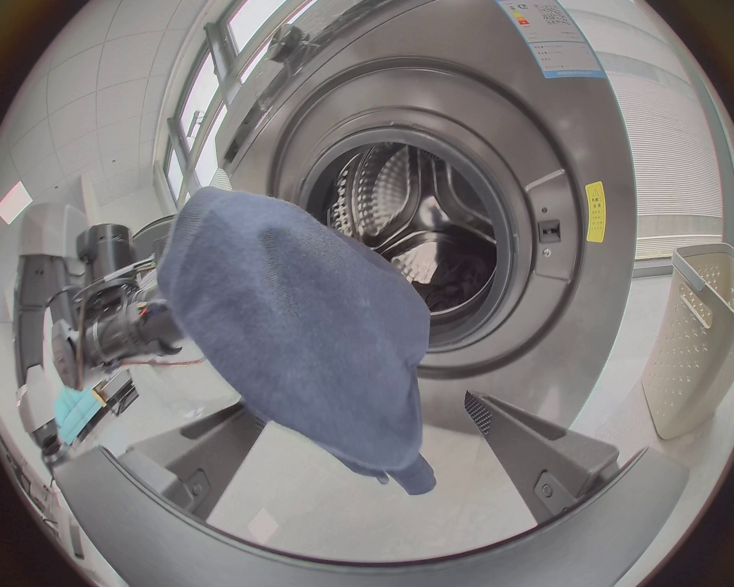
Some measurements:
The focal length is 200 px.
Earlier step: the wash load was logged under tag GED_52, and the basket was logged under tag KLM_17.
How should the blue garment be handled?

Grip it firmly and gather any hanging parts so they don't snag on the door opening.

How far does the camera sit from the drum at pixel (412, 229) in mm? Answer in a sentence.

Relative to the camera, the drum at pixel (412, 229) sits at a depth of 517 mm.

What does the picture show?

A wide fisheye view shows a blue garment held in front of an open front-loading washing machine, with a robot arm at the left and a beige basket at the right.

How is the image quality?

The scene is brightly lit and fairly clear, with strong fisheye distortion and dark corners.

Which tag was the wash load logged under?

GED_52

